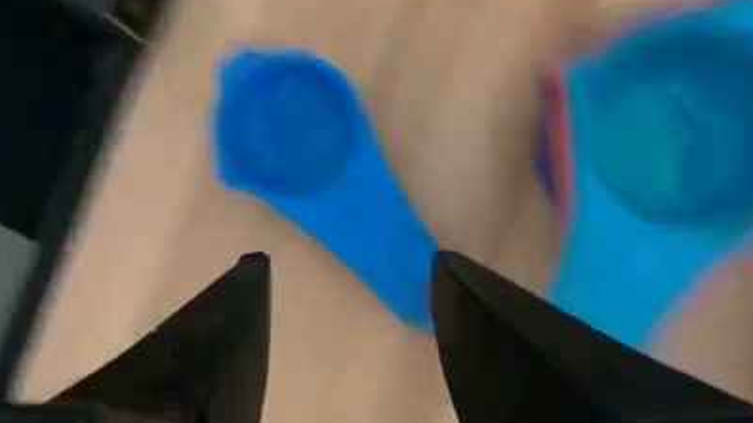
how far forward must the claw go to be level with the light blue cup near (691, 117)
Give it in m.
approximately 0.120 m

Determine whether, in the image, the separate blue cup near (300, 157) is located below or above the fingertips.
above

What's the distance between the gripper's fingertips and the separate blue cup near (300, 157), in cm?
approximately 16.5 cm

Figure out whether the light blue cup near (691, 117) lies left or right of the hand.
right

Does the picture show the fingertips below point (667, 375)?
no

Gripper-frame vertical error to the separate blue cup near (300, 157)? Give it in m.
0.034 m down

